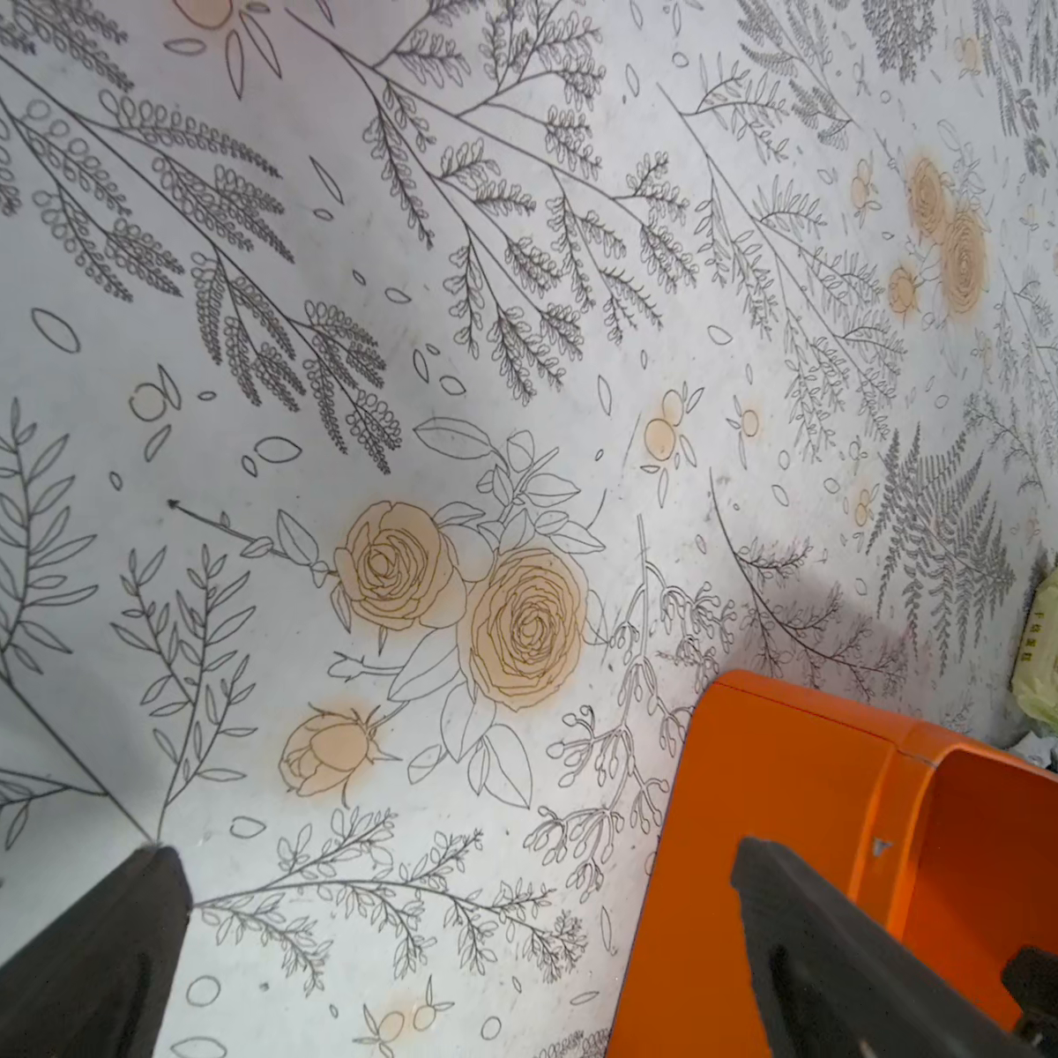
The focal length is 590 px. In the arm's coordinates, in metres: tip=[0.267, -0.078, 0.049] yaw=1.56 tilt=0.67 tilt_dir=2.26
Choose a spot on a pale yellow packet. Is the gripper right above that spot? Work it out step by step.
Pale yellow packet: pixel (1057, 626)
Where the gripper would land: (348, 767)
Gap right in the image ≈ 0.394 m
Gap up in the image ≈ -0.013 m, after correcting for the viewing angle (in raw pixels, the point is above the landing spot)
Image right, in the arm's axes = (cos(yaw), sin(yaw)) = (cos(1.56), sin(1.56)) = (0.011, 1.000)
Image up, in the arm's axes = (-sin(yaw), cos(yaw)) = (-1.000, 0.011)
Move = gap right × image right + gap up × image up = 0.394 × (0.011, 1.000) + (-0.013) × (-1.000, 0.011) = (0.017, 0.394) m
Goal = tip + move = (0.267, -0.078) + (0.017, 0.394) = (0.284, 0.316) m
Distance to move = √(0.017² + 0.394²) = 0.394 m
Lined up (within 0.02 m)? 0.394 ≥ 0.02, so no
